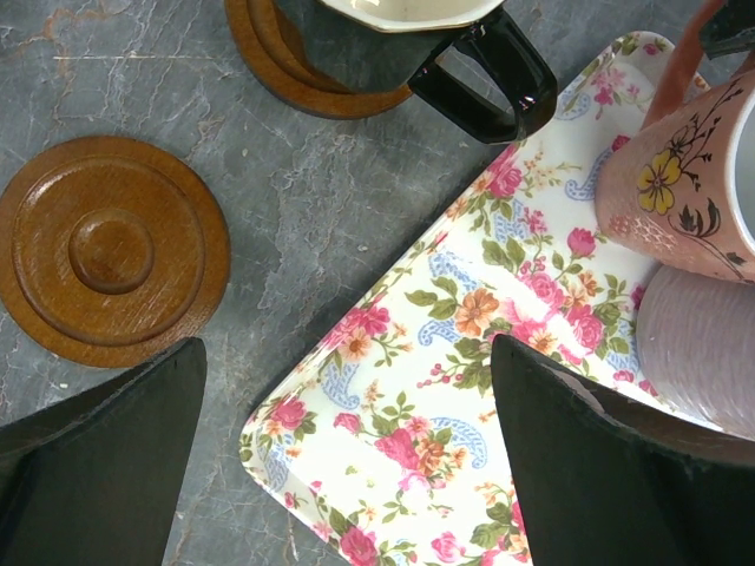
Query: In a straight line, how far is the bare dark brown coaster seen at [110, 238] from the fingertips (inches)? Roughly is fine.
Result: 6
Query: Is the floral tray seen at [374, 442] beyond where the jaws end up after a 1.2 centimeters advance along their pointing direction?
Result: yes
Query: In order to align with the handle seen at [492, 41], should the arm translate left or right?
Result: right
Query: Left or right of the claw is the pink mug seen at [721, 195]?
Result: right
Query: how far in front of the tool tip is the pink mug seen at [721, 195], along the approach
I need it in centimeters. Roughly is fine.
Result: 5
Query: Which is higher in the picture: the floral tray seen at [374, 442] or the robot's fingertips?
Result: the robot's fingertips
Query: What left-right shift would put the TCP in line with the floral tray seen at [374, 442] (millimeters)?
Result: 14 right
